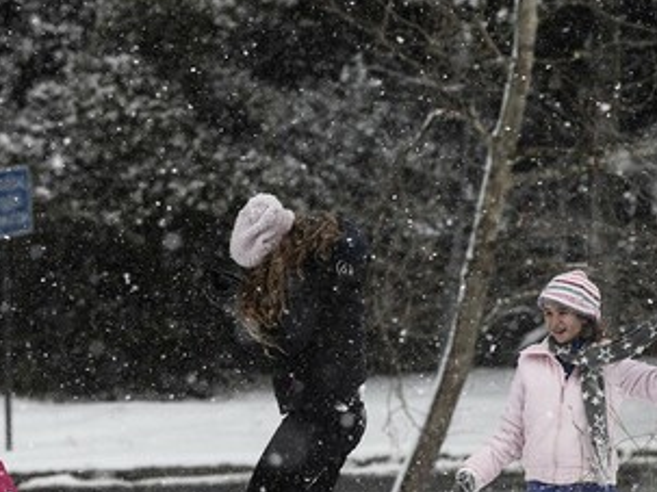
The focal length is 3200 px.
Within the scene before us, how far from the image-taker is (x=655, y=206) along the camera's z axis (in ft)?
76.1

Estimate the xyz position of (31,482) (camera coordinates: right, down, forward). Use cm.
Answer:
(-299, 238, 3221)

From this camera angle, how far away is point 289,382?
35.9ft

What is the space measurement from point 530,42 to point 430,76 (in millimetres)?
2824

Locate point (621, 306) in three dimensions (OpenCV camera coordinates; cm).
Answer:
(203, 42, 2222)

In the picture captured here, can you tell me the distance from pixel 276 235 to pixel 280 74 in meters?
31.4

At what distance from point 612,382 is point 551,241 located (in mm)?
13289

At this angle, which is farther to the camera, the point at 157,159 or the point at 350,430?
the point at 157,159

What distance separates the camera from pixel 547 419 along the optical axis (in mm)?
10487

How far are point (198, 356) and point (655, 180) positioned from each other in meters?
20.6

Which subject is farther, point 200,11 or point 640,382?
point 200,11

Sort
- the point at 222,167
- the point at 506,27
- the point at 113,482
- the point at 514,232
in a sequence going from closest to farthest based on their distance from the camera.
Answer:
the point at 514,232
the point at 506,27
the point at 113,482
the point at 222,167

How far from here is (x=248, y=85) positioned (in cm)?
4065

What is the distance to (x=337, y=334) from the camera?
10.8 metres

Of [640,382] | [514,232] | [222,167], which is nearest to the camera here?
[640,382]

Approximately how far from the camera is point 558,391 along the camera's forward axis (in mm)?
10534

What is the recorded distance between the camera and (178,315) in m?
42.8

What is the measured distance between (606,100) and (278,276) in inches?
453

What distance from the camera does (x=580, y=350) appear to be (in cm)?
1056

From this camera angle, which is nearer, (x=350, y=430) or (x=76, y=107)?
(x=350, y=430)

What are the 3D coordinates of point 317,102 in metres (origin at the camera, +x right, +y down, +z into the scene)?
(-0.14, -1.81, 40.53)

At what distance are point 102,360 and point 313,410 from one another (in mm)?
32452

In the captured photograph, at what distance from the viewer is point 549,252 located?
28.0 m
